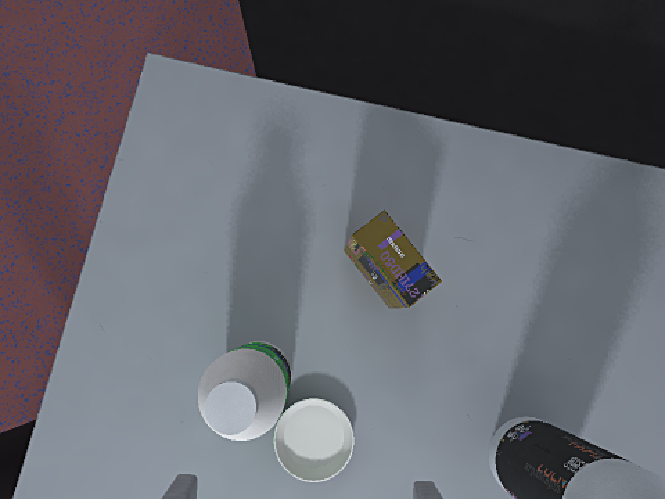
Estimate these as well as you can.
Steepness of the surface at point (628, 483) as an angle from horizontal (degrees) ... 62
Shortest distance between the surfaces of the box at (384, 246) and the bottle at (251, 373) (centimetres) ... 9.9
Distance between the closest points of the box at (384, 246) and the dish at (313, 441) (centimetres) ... 9.5
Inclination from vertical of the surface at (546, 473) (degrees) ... 0
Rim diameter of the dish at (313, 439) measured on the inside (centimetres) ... 6.5
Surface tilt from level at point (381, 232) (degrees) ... 0
